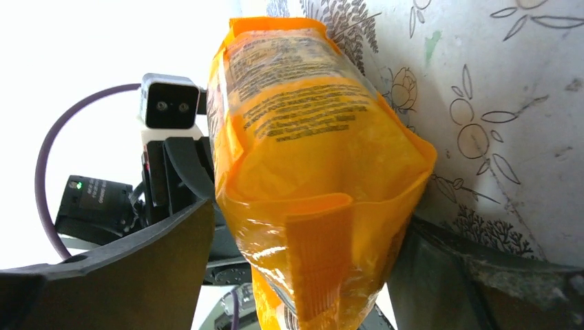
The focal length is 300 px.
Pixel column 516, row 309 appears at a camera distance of 5.5 centimetres.
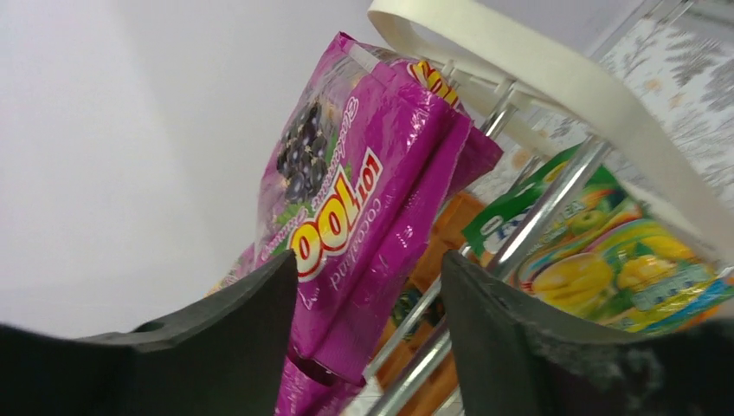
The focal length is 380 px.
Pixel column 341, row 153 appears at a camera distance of 16.4 centimetres.
